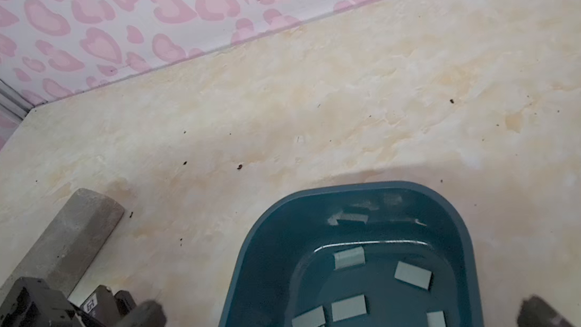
**Question:** Of the rough grey speckled block at column 75, row 237 or the staples at column 347, row 308, which would a left-moving sweep hit last?
1) the rough grey speckled block 2) the staples
**Answer:** 1

**Question:** If a background remover erased everything farther away than the nearer of the staples at column 347, row 308 and the rough grey speckled block at column 75, row 237, would the staples at column 347, row 308 survive?
1) yes 2) no
**Answer:** 1

**Question:** Putting the rough grey speckled block at column 75, row 237 into the spot the staples at column 347, row 308 currently occupies means moving it which way in the image, right or left?
1) right 2) left
**Answer:** 1

